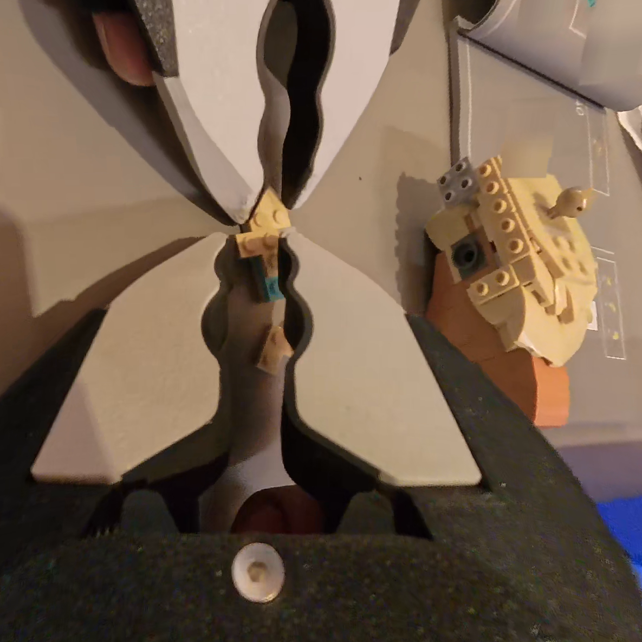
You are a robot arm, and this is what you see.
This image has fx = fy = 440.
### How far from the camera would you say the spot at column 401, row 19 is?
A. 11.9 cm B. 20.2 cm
A

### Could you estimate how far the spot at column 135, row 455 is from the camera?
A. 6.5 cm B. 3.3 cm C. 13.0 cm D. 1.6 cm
A

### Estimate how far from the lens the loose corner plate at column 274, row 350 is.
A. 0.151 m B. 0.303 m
A

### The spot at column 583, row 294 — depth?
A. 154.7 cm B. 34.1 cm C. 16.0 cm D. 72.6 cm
C

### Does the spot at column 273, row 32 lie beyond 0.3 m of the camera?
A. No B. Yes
A

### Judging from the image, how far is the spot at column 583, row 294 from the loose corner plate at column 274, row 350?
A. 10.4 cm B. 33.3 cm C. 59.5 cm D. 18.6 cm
A

